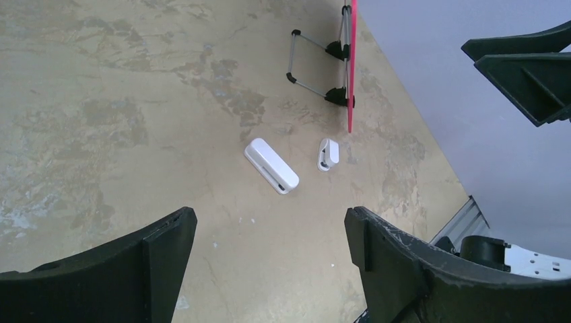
Question: Work out how far the point at (365, 129) is from the camera's viewpoint.
1: 69.0 cm 2: 148.8 cm 3: 32.0 cm 4: 14.8 cm
Answer: 1

Question: From where this photo was taken, how far away is the point at (426, 202)?
1: 119.5 cm 2: 70.4 cm 3: 41.5 cm
Answer: 2

Question: Along the optical axis, what's the offset from the point at (62, 275) to the point at (363, 295)?
1: 45.5 cm 2: 21.6 cm
Answer: 1

Question: What's the camera-distance offset of the point at (483, 101) beyond the point at (168, 223)?
1: 24.8 cm 2: 91.0 cm 3: 38.3 cm 4: 59.0 cm
Answer: 4

Question: Tell me the distance from the viewpoint to the point at (324, 88).
1: 36.7 cm 2: 20.1 cm 3: 66.9 cm 4: 11.0 cm
Answer: 3

